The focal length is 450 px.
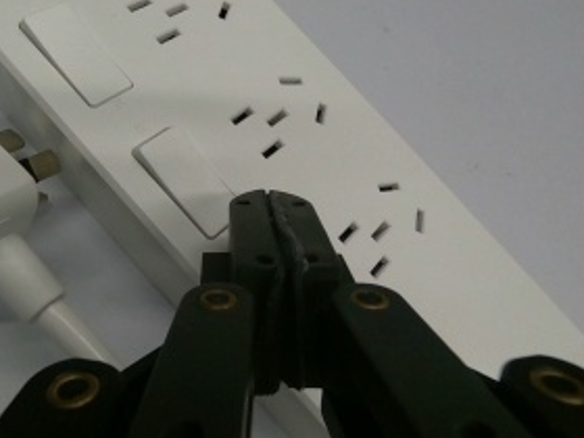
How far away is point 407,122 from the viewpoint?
19.2 cm

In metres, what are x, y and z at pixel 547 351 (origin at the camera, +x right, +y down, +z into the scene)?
(0.074, 0.039, 0.141)

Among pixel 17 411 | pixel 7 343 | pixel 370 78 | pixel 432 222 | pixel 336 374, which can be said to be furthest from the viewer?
pixel 370 78

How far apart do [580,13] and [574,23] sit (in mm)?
16

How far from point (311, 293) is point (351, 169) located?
65 millimetres

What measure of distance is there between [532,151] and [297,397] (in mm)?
181

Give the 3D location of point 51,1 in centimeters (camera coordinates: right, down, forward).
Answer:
(-6.4, -5.8, 11.3)

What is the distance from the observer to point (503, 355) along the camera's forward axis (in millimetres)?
133

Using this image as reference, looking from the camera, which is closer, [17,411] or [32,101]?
[17,411]

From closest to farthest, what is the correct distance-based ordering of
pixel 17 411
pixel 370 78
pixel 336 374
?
1. pixel 17 411
2. pixel 336 374
3. pixel 370 78

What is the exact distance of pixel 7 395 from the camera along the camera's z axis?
3.78 inches

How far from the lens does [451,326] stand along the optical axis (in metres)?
0.129

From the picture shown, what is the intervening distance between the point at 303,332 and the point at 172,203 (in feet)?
0.158

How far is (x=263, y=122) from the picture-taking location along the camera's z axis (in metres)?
0.128

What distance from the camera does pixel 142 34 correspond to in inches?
4.80

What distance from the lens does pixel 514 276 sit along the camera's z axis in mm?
148

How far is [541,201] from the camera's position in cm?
21.0

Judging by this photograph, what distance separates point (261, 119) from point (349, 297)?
6.9 cm

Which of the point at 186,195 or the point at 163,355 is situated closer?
the point at 163,355

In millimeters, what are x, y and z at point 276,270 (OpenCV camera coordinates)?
(-3, 9, 79)

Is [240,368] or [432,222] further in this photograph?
[432,222]

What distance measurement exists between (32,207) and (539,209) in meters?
0.198

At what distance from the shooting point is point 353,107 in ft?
0.479
